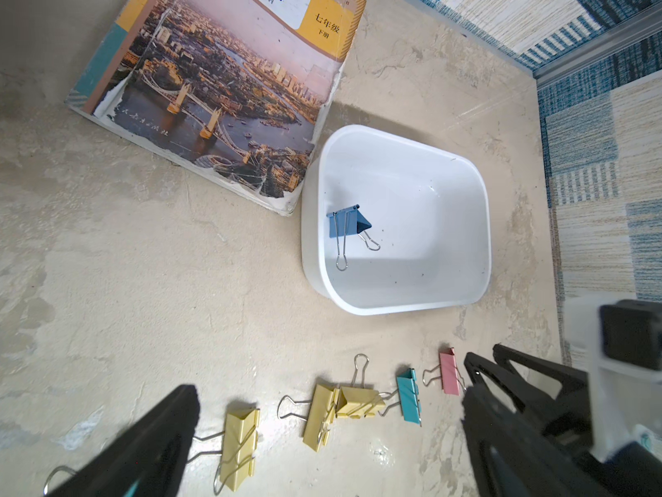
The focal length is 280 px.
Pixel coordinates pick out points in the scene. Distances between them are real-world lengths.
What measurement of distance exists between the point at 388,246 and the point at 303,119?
169 mm

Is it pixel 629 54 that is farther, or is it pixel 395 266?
pixel 629 54

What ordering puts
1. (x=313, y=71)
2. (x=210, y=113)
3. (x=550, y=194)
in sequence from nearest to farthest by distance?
(x=210, y=113) < (x=313, y=71) < (x=550, y=194)

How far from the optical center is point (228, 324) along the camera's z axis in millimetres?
248

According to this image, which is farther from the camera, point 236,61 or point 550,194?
point 550,194

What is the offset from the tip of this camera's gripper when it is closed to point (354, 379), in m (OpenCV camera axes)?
(0.025, 0.087, 0.214)

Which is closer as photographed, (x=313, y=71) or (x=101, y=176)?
(x=101, y=176)

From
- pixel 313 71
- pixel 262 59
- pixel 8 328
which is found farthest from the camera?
pixel 313 71

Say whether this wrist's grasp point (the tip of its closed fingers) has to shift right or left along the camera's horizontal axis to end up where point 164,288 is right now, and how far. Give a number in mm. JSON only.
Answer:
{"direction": "left", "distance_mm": 134}

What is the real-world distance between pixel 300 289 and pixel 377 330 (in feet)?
0.369

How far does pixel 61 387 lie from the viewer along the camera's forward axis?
7.52 inches

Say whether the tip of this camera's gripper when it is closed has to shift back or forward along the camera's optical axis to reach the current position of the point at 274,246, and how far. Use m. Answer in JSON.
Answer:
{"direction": "forward", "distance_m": 0.177}

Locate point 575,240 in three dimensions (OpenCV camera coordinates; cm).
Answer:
(53.4, -1.8, 60.2)

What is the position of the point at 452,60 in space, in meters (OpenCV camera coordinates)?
(0.197, -0.285, 0.442)

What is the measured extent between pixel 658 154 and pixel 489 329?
44.6 cm

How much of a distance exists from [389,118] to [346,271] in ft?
0.651

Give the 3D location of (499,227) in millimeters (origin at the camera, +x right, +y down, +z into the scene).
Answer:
(296, -36, 484)

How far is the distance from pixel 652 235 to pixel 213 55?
2.482 feet

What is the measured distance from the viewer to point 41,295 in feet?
0.617

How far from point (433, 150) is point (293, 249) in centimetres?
18.4

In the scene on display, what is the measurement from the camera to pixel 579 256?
597 millimetres

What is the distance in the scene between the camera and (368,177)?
13.07 inches

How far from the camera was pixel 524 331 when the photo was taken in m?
0.505

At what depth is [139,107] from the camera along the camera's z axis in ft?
0.681

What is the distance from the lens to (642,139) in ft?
1.685

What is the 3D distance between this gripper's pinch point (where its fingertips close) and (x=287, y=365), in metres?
0.191

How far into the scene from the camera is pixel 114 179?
211mm
